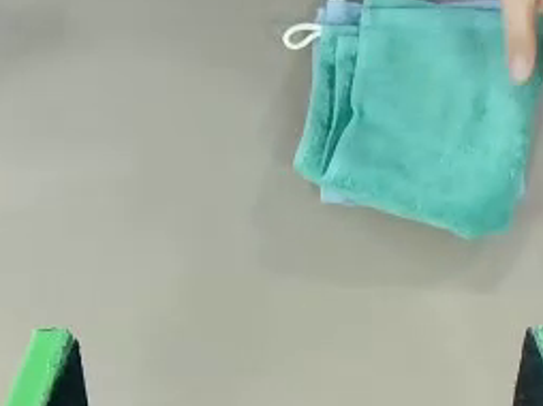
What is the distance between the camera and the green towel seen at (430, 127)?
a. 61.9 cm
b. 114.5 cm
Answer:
a.
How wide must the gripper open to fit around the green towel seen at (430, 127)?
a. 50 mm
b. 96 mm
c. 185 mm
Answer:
c.
